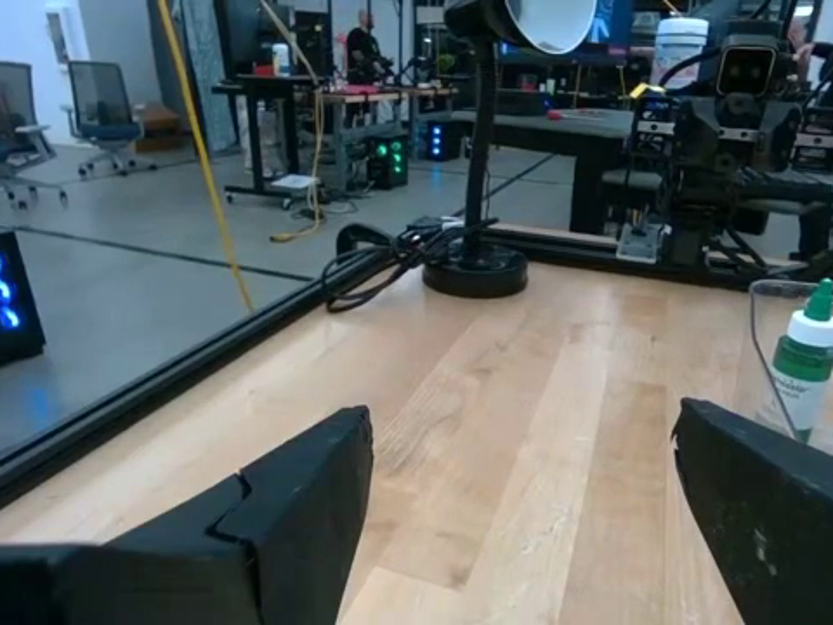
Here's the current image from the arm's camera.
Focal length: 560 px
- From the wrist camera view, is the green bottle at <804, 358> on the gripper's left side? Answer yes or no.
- No.
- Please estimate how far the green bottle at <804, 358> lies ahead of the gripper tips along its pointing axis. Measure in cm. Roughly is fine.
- 23 cm.
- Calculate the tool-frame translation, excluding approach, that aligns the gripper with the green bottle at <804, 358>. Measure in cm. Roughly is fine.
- Right by 20 cm and down by 9 cm.
